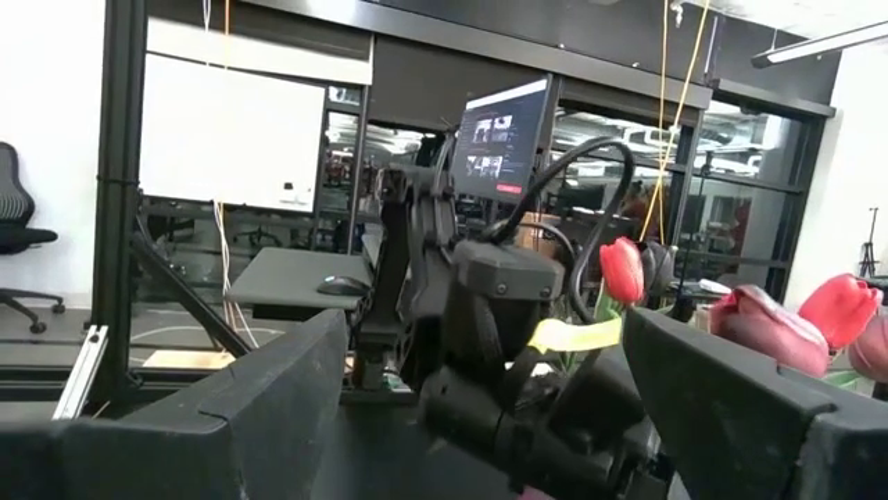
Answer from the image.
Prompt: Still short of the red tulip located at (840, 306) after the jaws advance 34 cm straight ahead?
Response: No

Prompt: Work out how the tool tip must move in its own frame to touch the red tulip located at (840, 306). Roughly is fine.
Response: Right by 22 cm, down by 7 cm, forward by 15 cm

